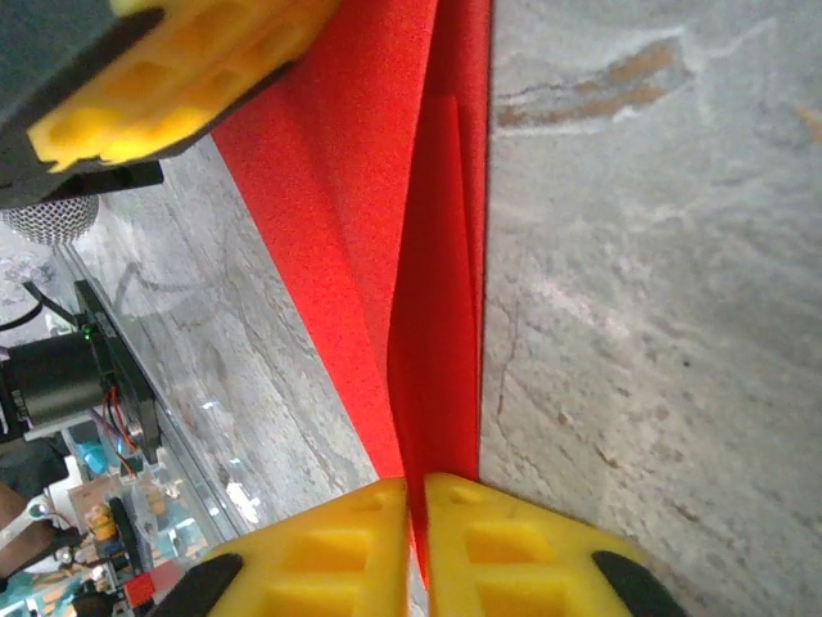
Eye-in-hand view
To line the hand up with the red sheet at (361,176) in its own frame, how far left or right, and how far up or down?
The gripper should go 10 mm left and 55 mm up.

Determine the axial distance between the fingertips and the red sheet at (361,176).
20 mm from the fingertips.

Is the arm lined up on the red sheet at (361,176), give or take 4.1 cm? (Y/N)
N

